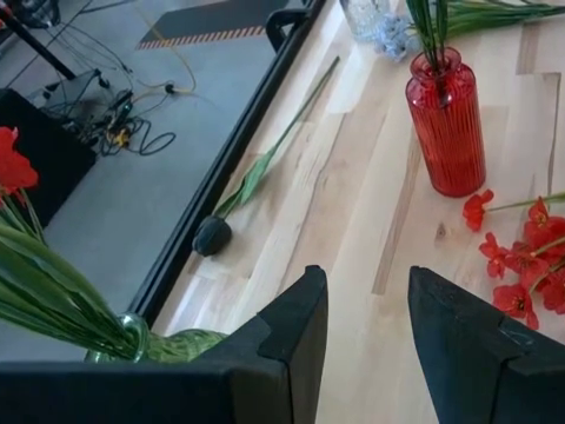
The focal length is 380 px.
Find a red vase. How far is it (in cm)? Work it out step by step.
Pixel: (444, 107)
Endpoints: (415, 127), (479, 119)
Apparent size = sqrt((479 - 415)^2 + (127 - 119)^2) = 64 px
Actual size: about 4.8 cm
Distance from the camera = focal length * actual size / apparent size = 380 * 4.8 / 64 = 28.5 cm
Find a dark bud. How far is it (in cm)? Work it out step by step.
Pixel: (214, 230)
Endpoints: (201, 253), (223, 220)
Apparent size = sqrt((223 - 201)^2 + (253 - 220)^2) = 40 px
Actual size: about 4.2 cm
Distance from the camera = focal length * actual size / apparent size = 380 * 4.2 / 40 = 39.9 cm
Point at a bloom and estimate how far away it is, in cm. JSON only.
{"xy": [512, 300], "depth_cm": 24.8}
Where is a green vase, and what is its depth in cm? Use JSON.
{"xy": [178, 348], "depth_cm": 26.2}
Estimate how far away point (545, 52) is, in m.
0.405
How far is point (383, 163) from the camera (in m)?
0.407
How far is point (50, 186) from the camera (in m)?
2.184
